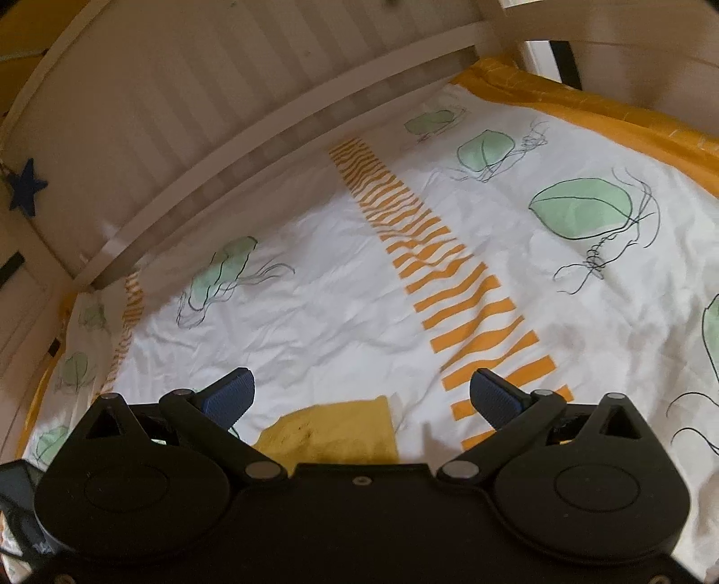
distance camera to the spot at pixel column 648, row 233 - 252mm.
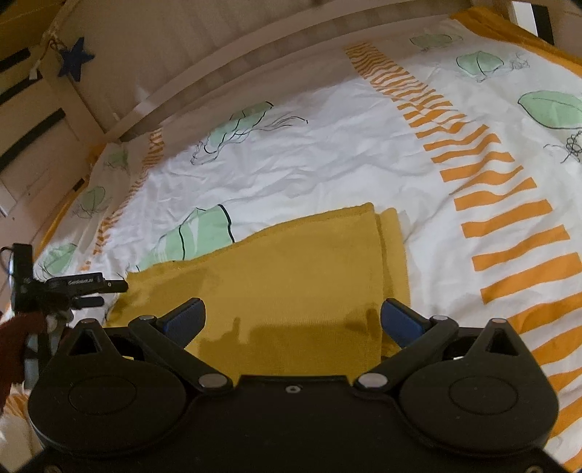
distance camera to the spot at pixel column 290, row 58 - 784mm.
